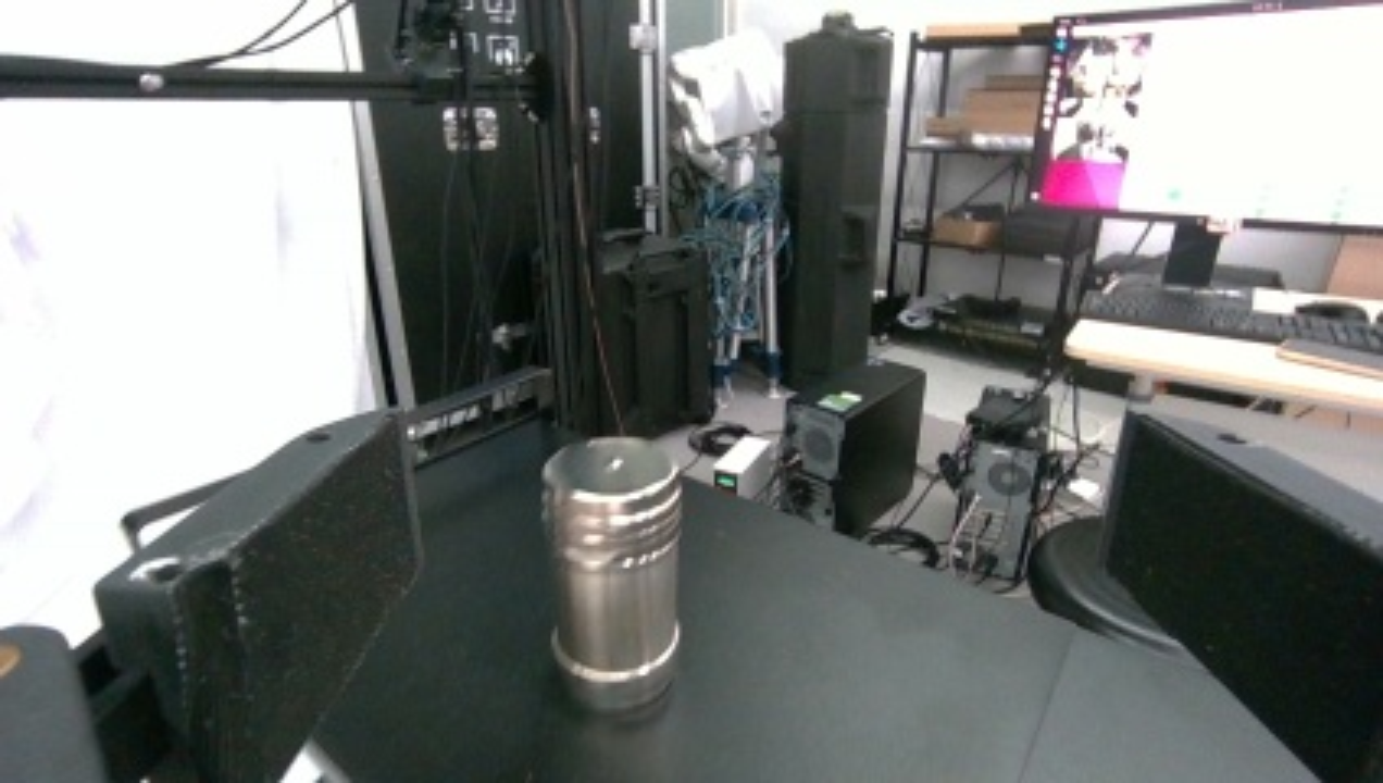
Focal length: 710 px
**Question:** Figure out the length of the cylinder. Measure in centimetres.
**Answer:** 8.9 centimeters

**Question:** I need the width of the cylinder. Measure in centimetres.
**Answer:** 3.6 centimeters

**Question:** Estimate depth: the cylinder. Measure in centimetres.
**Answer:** 20.7 centimeters

